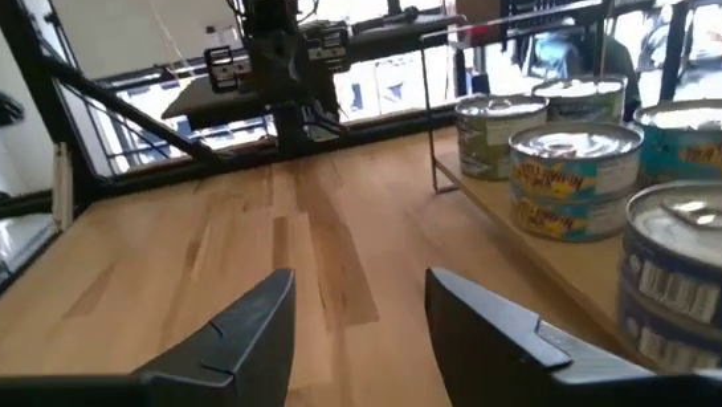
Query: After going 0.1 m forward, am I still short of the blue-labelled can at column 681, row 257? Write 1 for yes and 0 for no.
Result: 0
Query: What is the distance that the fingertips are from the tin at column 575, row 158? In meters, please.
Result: 0.235
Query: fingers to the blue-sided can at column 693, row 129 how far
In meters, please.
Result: 0.306
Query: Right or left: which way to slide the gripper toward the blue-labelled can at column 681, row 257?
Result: right
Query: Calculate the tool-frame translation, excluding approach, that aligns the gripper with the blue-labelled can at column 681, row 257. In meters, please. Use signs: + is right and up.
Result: (0.138, -0.025)
